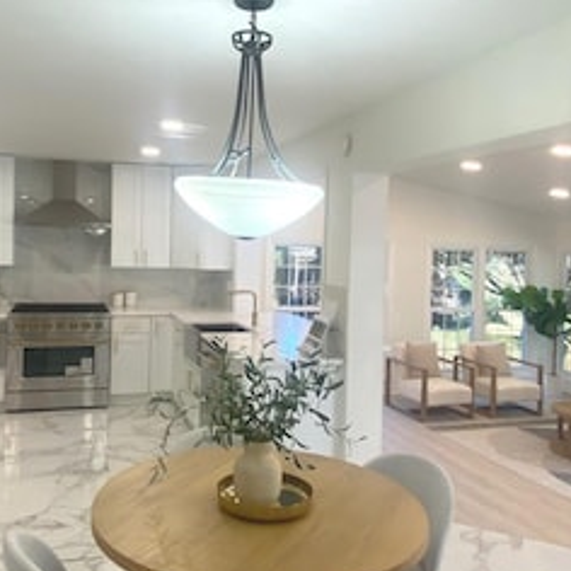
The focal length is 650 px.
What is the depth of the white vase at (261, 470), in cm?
205.1
